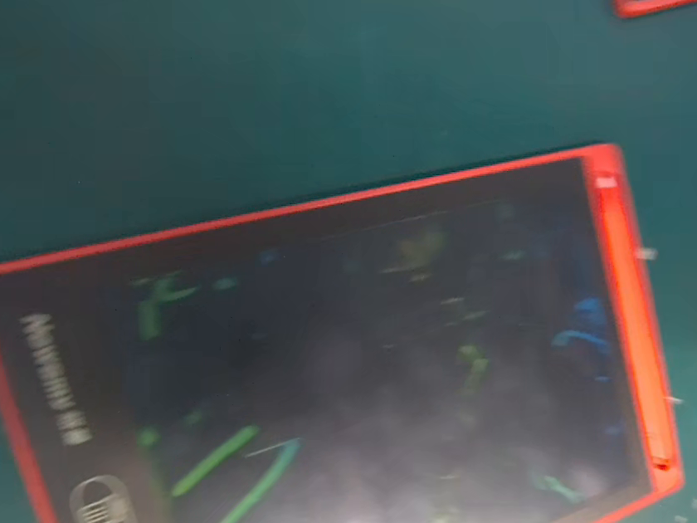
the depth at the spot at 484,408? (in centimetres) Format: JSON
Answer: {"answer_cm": 20.0}
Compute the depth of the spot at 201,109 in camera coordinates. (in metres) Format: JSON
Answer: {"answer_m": 0.196}
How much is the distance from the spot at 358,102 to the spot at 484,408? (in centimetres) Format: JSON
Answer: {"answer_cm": 11.1}
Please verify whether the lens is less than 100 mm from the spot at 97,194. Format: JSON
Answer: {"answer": false}
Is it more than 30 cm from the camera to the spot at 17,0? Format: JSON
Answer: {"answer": false}
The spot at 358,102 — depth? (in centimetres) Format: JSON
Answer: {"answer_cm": 20.4}
